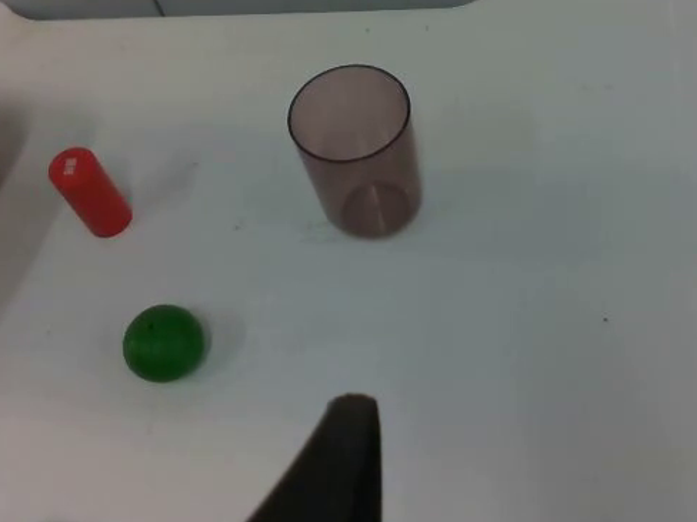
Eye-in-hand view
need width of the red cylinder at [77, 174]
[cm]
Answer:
2.9 centimeters
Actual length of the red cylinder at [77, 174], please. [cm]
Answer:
6.6 centimeters
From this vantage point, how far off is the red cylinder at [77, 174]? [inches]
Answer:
21.0 inches
